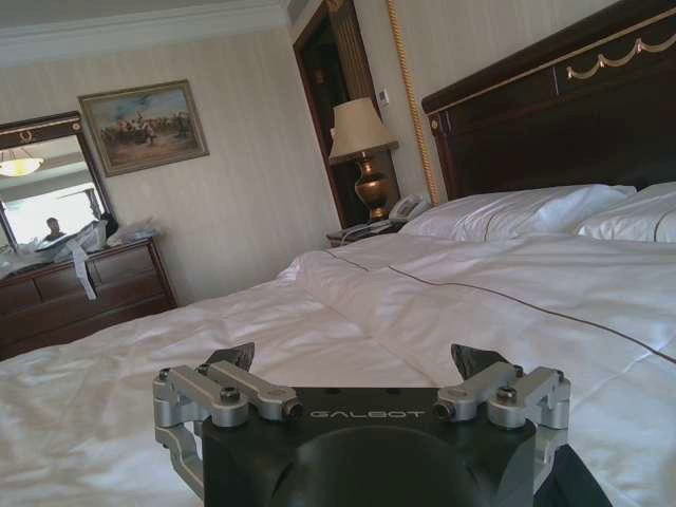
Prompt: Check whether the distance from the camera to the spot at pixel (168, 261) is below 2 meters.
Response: Nope

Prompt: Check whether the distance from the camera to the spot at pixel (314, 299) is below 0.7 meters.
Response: Nope

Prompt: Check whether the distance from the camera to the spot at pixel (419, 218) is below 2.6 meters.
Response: Yep

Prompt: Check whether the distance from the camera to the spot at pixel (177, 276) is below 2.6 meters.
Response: Nope

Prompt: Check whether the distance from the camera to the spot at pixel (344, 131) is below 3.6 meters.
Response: Yep

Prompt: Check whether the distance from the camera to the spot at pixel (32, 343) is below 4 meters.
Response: Yep

